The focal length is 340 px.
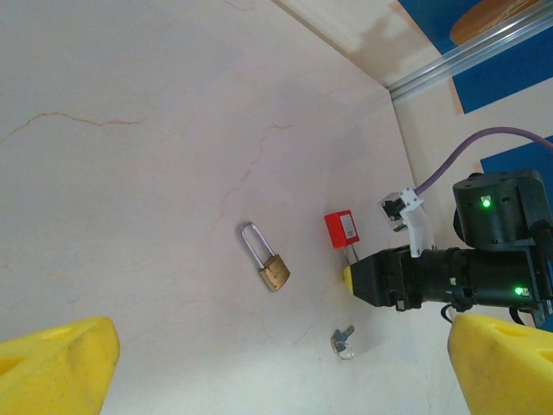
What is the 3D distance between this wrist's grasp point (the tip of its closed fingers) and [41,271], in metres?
0.182

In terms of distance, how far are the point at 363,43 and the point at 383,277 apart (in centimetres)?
49.9

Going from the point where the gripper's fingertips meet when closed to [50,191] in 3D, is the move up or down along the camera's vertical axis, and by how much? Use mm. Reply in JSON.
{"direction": "up", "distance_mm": 45}

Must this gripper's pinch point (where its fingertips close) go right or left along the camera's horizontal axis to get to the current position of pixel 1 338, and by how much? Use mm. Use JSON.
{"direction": "left", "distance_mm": 151}

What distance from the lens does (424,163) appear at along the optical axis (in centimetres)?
80.5

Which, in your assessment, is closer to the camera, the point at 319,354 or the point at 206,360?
the point at 206,360

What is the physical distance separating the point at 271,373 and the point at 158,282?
0.455ft

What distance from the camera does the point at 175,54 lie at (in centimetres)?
33.7

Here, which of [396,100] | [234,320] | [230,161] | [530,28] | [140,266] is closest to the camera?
[140,266]

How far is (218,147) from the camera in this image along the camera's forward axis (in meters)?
0.344

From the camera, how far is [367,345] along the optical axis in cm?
43.6

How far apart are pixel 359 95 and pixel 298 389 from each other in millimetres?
537

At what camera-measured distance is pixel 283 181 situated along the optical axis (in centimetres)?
40.6

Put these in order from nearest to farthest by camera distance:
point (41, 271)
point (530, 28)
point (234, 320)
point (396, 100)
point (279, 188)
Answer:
point (41, 271) → point (234, 320) → point (279, 188) → point (530, 28) → point (396, 100)

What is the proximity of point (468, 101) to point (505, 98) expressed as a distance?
0.069 metres

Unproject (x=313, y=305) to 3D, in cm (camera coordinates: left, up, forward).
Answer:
(-4.1, -11.0, 38.0)

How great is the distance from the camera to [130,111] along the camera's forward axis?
281mm

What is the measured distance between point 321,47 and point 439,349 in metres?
0.576

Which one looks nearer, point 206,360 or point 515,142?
point 206,360

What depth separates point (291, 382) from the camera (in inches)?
12.75

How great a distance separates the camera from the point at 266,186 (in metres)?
0.381

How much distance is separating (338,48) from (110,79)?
501 millimetres

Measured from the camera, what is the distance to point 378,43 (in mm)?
680

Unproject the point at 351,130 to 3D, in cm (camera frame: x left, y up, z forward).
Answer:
(-12.9, 13.2, 59.0)

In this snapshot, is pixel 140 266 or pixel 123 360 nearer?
pixel 123 360

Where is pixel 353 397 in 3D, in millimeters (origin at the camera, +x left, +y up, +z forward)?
(-88, -217, 385)

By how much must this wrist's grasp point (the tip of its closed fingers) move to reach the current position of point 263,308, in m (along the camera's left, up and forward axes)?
(0.015, -0.062, 0.232)
